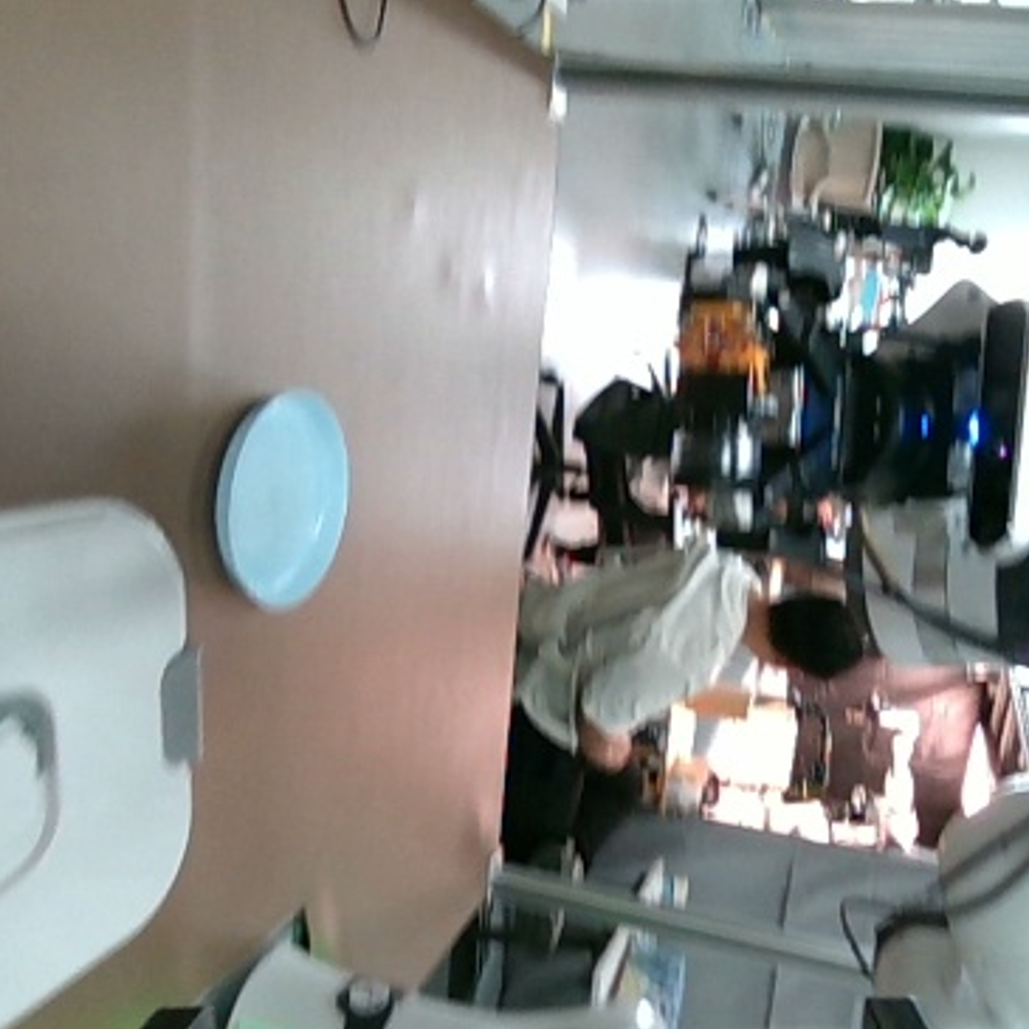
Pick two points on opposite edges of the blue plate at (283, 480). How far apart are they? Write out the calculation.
Actual size: about 18.7 cm
Edges: (273, 610), (291, 394)
Size in the image = sqrt((291 - 273)^2 + (610 - 394)^2) = 217 px
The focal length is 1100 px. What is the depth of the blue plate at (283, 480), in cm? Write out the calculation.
Depth = focal length * actual size / size in the image = 1100 * 18.7 / 217 = 94.8 cm
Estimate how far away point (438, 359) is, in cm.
123.8
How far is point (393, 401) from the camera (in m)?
1.14
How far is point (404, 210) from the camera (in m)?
1.10
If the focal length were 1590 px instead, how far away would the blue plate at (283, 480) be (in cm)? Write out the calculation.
Depth = focal length * actual size / size in the image = 1590 * 18.7 / 217 = 137.0 cm
